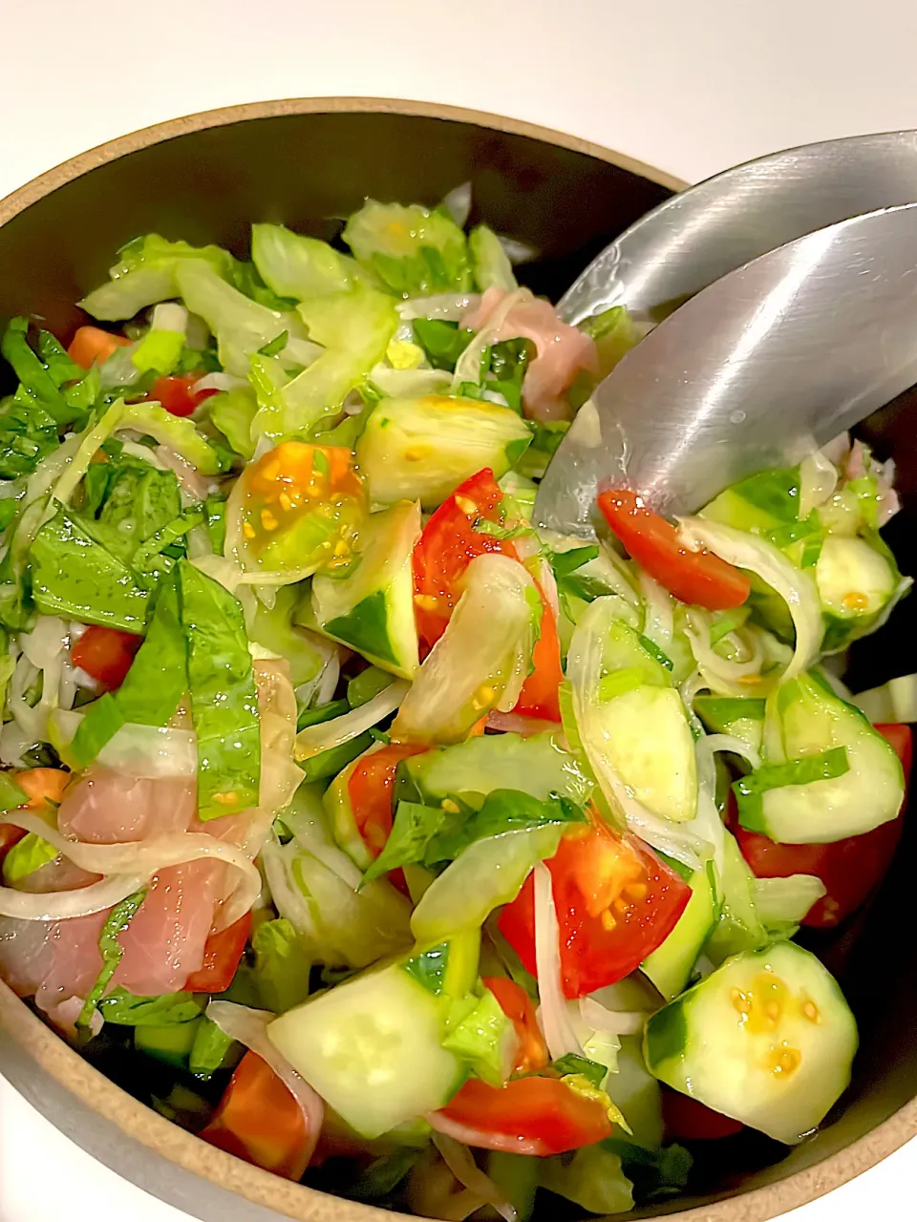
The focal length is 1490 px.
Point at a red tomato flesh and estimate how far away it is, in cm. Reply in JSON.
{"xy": [599, 907], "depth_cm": 24.8}
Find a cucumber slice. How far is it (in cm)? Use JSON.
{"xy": [759, 1040], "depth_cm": 24.6}
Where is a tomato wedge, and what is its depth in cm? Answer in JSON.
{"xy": [453, 550], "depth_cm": 27.1}
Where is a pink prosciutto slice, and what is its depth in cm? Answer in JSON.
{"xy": [549, 349], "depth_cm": 31.2}
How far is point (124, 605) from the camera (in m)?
0.267
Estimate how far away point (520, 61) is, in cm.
36.8
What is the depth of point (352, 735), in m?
0.268
